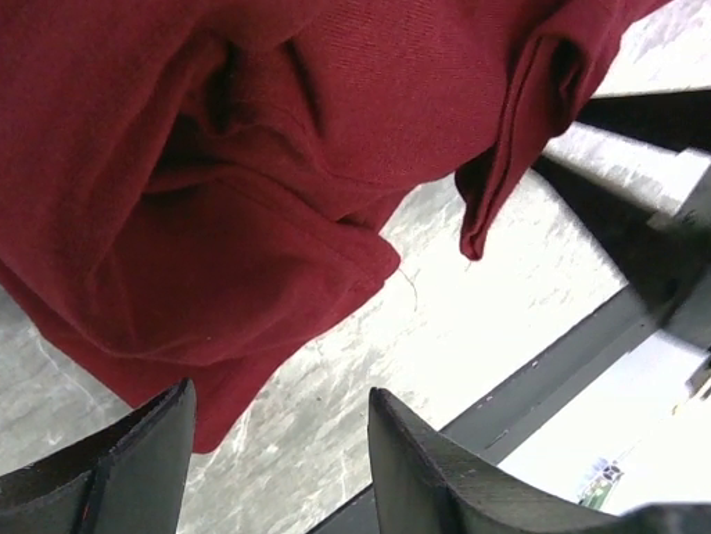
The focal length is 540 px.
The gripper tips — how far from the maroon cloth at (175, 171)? 2.6in.
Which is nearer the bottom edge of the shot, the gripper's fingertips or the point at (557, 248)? The gripper's fingertips.
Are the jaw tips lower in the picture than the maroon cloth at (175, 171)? Yes.
